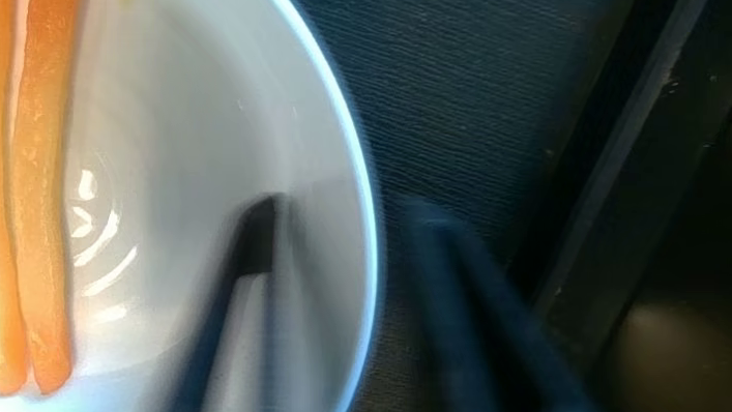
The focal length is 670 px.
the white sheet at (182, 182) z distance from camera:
not found
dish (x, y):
(206, 75)
